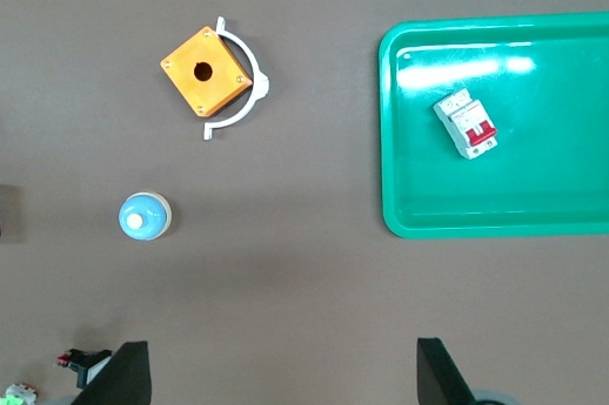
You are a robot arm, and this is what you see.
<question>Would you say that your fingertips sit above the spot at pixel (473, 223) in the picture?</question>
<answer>No.</answer>
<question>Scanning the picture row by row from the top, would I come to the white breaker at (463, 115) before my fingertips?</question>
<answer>Yes.</answer>
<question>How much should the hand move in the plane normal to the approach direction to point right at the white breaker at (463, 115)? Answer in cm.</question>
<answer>Just 18.2 centimeters right and 9.4 centimeters up.</answer>
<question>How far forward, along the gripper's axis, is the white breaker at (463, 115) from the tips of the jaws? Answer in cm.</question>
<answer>Still 35.5 centimeters.</answer>
